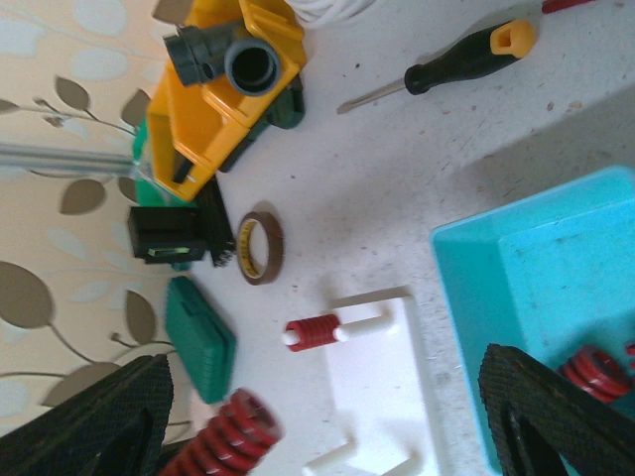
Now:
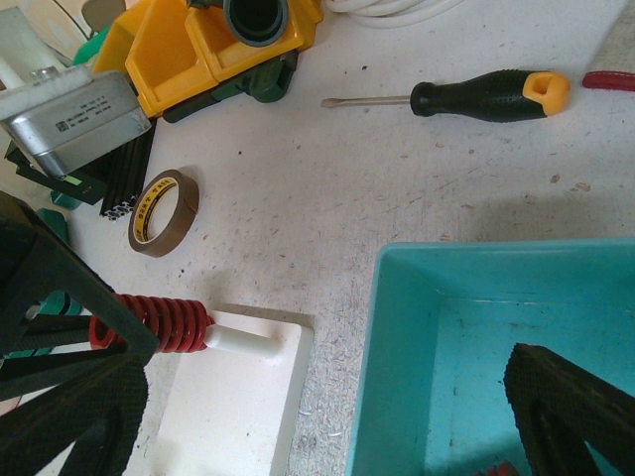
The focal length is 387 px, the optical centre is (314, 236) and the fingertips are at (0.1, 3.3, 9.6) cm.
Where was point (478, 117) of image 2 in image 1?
[467, 78]
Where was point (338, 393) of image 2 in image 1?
[450, 335]
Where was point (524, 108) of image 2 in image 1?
[500, 59]
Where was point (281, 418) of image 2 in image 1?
[416, 368]
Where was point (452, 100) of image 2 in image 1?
[439, 75]
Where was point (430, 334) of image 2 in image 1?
[497, 272]
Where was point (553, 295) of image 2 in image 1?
[579, 207]
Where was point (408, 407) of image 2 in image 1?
[500, 331]
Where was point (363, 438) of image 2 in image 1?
[472, 367]
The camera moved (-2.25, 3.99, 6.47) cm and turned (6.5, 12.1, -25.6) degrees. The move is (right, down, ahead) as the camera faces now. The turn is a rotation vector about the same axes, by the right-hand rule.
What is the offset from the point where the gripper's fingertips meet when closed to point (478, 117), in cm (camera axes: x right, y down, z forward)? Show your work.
In image 1: (467, 78)
Lens distortion: small
Corrected for the turn = (467, 78) rotated by (-6.5, -12.1, 25.6) degrees = (416, 191)
Disparity in y = 191 - 117 = 74 px
Pixels from centre = 191 - 236 = -45 px
Depth = (focal length * move down - pixels from centre * move ahead) / disparity = (387 * 3.99 - (-45) * 6.47) / 74 = (1544.13 - (-291.15)) / 74 = 1835.28 / 74 = 24.8 cm
Right of the camera ~ 10.6 cm
Down from the camera ~ -7.7 cm
Offset = (right, down, depth) - fingertips = (10.6, -7.7, 24.8) - (0.1, 3.3, 9.6) = (10.5, -11.0, 15.2) cm
Is that point where the fingertips would close? no
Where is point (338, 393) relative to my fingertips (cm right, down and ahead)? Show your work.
In image 1: (450, 335)
Lens distortion: small
Corrected for the turn = (450, 335) rotated by (-6.5, -12.1, 25.6) degrees = (305, 410)
Disparity in x = 305 - 338 = -33 px
Pixels from centre = 305 - 314 = -9 px
Depth = (focal length * move right - pixels from centre * move ahead) / disparity = (387 * (-2.25) - (-9) * 6.47) / (-33) = (-870.75 - (-58.23)) / (-33) = -812.52 / (-33) = 24.6 cm
Right of the camera = (x - centre x) * depth / focal length = (338 - 314) * 24.6 / 387 = 1.5 cm
Down from the camera = (y - centre y) * depth / focal length = (393 - 236) * 24.6 / 387 = 10.0 cm
Offset = (right, down, depth) - fingertips = (1.5, 10.0, 24.6) - (0.1, 3.3, 9.6) = (1.4, 6.7, 15.0) cm
Is that point where the fingertips would close? no
